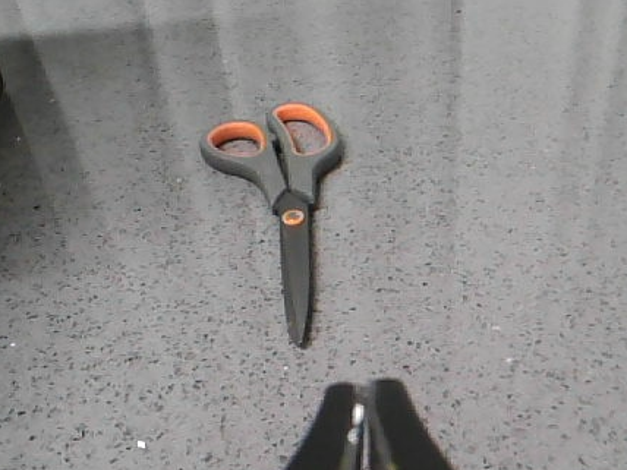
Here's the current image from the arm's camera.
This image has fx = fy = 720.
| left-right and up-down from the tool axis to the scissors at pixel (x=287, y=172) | left: 1.5 in / down: 1.2 in |
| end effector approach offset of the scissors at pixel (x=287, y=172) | 10.9 in |
